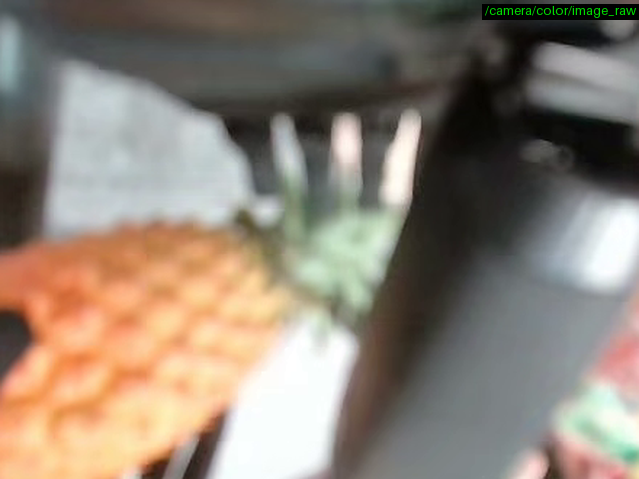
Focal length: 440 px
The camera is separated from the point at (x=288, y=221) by 20 centimeters.
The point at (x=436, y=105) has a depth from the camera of 7 centimeters.
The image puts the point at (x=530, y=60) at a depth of 5 centimeters.
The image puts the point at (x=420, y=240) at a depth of 6 centimeters.
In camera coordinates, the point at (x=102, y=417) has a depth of 14 centimeters.
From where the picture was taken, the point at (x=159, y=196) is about 57 centimeters away.
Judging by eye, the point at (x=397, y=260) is 7 centimeters from the camera.
